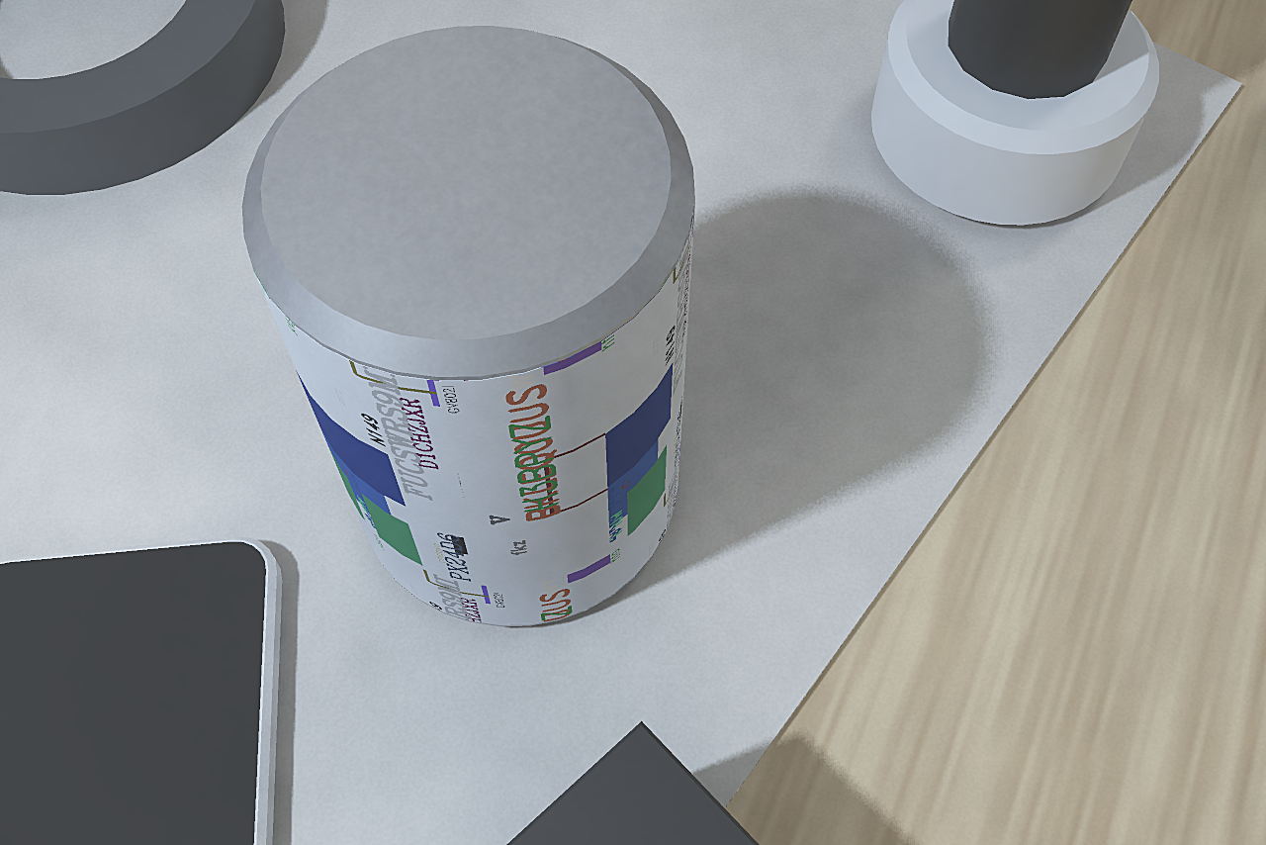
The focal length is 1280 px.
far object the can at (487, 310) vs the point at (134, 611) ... point at (134, 611)
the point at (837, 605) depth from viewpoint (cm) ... 28.7
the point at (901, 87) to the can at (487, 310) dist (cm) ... 17.3
